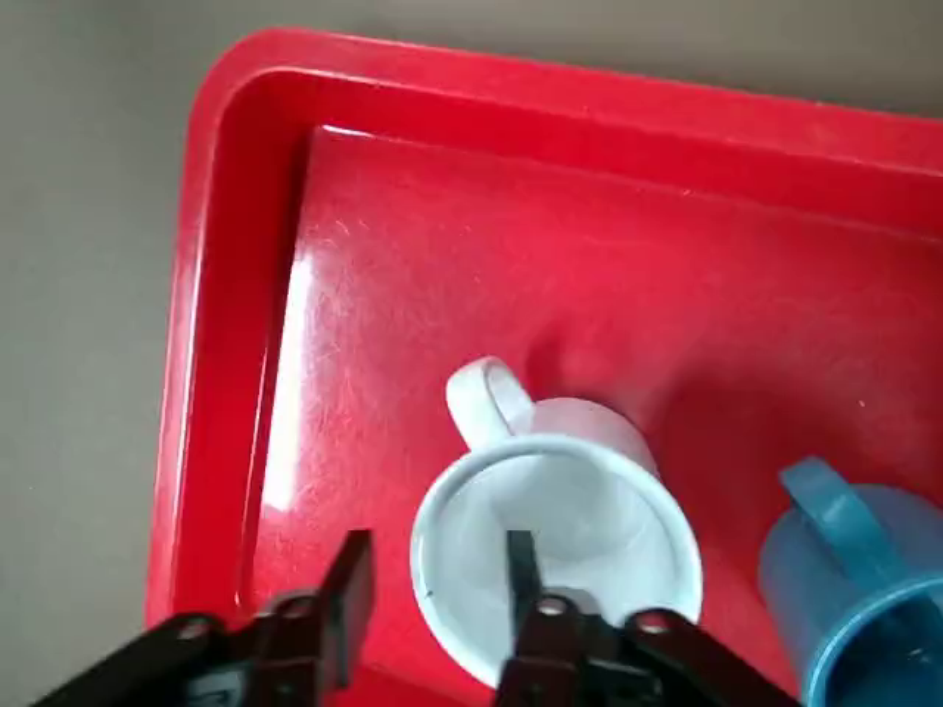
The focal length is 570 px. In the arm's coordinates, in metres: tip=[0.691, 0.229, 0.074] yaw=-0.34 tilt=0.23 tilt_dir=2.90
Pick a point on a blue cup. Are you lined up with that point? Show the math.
Blue cup: at (856, 589)
Spot straight below the gripper: (455, 533)
Offset right in the image ≈ 0.103 m
Offset up in the image ≈ -0.002 m
Image right, in the arm's axes = (cos(yaw), sin(yaw)) = (cos(-0.34), sin(-0.34)) = (0.943, -0.333)
Image up, in the arm's axes = (-sin(yaw), cos(yaw)) = (0.333, 0.943)
Move = offset right × image right + offset up × image up = 0.103 × (0.943, -0.333) + (-0.002) × (0.333, 0.943) = (0.096, -0.036) m
Target = tip + move = (0.691, 0.229) + (0.096, -0.036) = (0.787, 0.193) m
Length of the move = √(0.096² + (-0.036)²) = 0.103 m
Lined up (within 0.02 m)? 0.103 ≥ 0.02, so no
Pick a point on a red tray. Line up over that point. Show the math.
Red tray: at (442, 236)
Spot straight below the gripper: (455, 533)
Offset right in the image ≈ -0.017 m
Offset up in the image ≈ 0.090 m
Image right, in the arm's axes = (cos(yaw), sin(yaw)) = (cos(-0.34), sin(-0.34)) = (0.943, -0.333)
Image up, in the arm's axes = (-sin(yaw), cos(yaw)) = (0.333, 0.943)
Move = offset right × image right + offset up × image up = -0.017 × (0.943, -0.333) + 0.090 × (0.333, 0.943) = (0.014, 0.091) m
Target = tip + move = (0.691, 0.229) + (0.014, 0.091) = (0.705, 0.320) m
Length of the move = √(0.014² + 0.091²) = 0.092 m
Lined up before moving (within 0.02 m)? 0.092 ≥ 0.02, so no
